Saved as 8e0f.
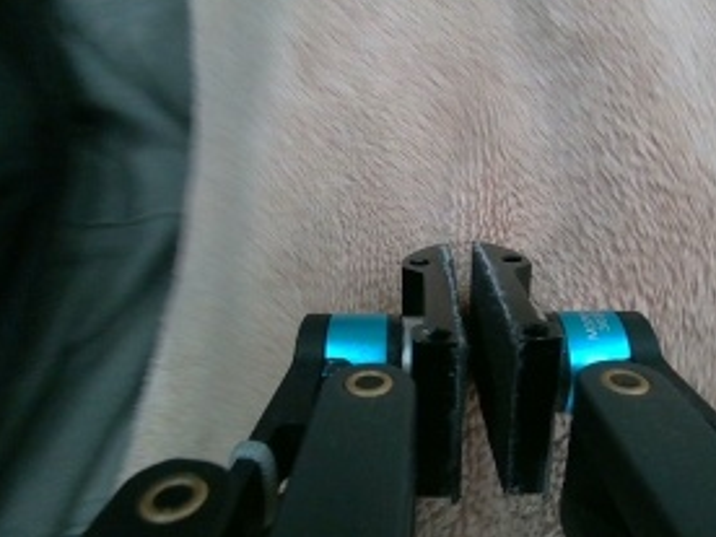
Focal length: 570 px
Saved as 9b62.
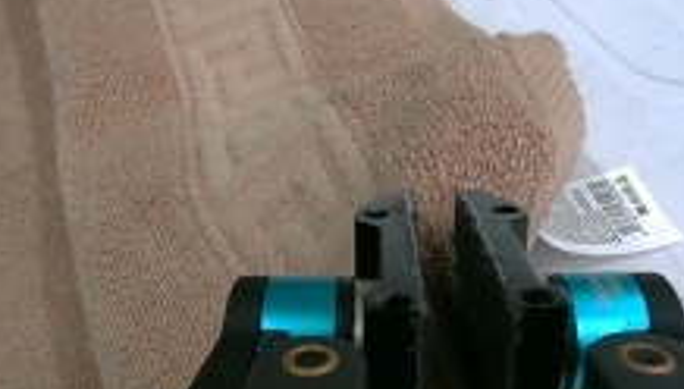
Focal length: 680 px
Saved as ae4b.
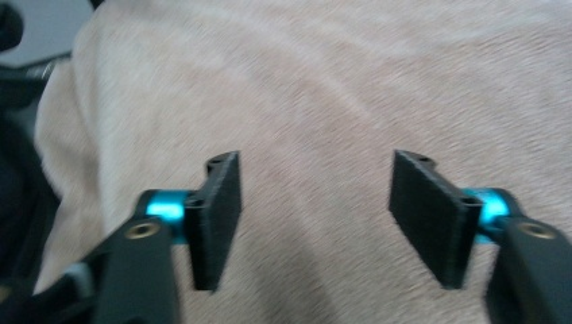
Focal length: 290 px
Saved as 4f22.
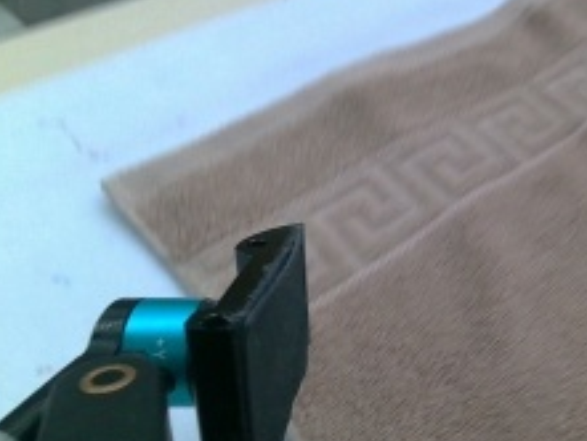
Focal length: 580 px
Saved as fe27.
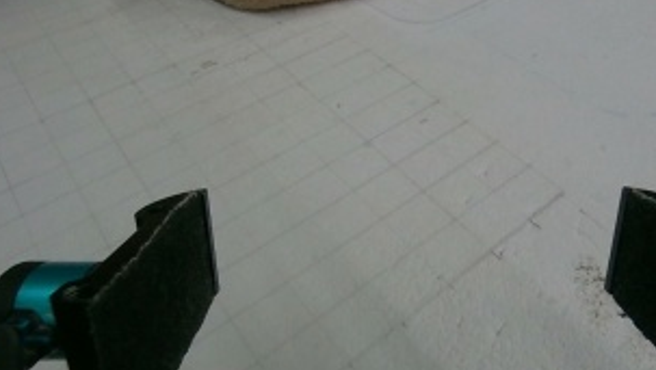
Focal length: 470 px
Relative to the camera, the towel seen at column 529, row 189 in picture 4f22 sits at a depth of 23.2 cm.
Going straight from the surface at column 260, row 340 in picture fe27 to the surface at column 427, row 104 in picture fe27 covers 14.3 cm.
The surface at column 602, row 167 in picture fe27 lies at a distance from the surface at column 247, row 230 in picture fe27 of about 16.0 cm.
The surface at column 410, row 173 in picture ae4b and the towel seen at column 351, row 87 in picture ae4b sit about 11.9 cm from each other.
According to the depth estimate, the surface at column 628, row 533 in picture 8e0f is 6.0 cm from the camera.
